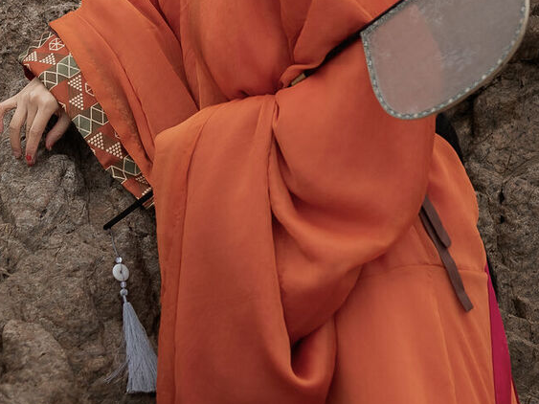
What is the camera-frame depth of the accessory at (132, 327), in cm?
392.0
